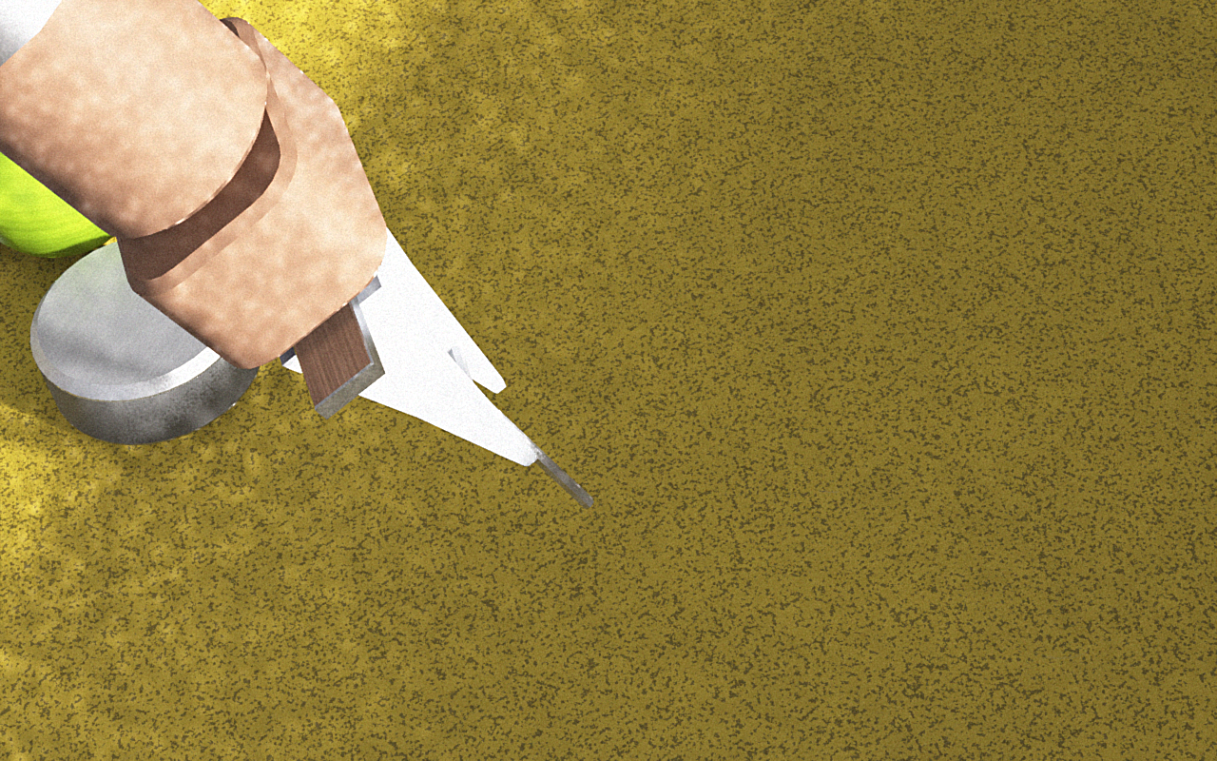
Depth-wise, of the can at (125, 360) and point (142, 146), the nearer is point (142, 146).
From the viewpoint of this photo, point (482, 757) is 75.6 centimetres away.
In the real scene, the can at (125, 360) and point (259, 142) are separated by 29.6 centimetres, point to point.
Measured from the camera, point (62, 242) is 90.0 centimetres away.
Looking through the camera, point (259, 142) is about 56.8 centimetres away.
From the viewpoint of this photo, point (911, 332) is 85.1 centimetres away.
